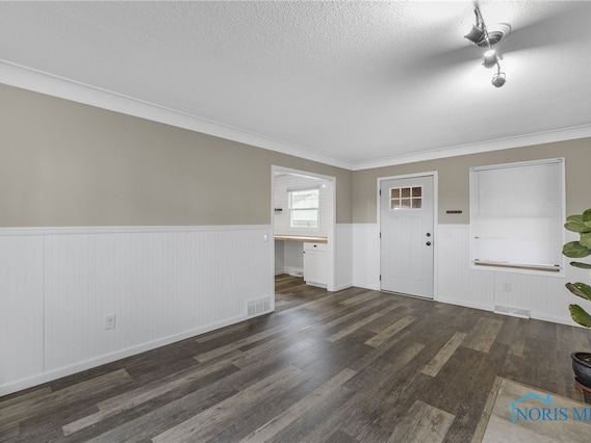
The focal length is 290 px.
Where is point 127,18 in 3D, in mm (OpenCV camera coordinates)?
(-995, -1202, 1711)

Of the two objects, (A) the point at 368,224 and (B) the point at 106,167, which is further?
(A) the point at 368,224

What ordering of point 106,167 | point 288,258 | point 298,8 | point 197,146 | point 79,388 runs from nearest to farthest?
point 298,8 → point 79,388 → point 106,167 → point 197,146 → point 288,258

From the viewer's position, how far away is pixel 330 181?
216 inches

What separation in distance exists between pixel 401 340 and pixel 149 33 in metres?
3.59

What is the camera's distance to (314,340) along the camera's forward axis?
128 inches

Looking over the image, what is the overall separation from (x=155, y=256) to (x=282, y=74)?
7.13 feet

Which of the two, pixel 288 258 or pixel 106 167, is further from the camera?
pixel 288 258

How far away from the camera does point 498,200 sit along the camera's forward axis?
4.42 m

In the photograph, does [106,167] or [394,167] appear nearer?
[106,167]

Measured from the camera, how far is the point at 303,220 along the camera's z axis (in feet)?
22.9

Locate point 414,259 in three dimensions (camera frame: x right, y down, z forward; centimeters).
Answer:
(207, 66, 517)

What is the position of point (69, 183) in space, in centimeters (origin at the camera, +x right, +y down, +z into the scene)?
(-197, -33, 250)

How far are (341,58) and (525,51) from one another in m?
1.27

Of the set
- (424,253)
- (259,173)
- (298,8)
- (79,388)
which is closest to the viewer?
(298,8)

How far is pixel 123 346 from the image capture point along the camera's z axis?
2807mm

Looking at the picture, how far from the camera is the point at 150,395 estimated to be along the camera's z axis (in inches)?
87.6

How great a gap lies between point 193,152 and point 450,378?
339 cm

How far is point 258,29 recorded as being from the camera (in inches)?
72.0

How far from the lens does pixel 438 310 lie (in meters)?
4.39

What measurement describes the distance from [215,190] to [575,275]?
4.67m

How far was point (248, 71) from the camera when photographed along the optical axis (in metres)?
2.33

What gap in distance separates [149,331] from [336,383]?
1.94 m
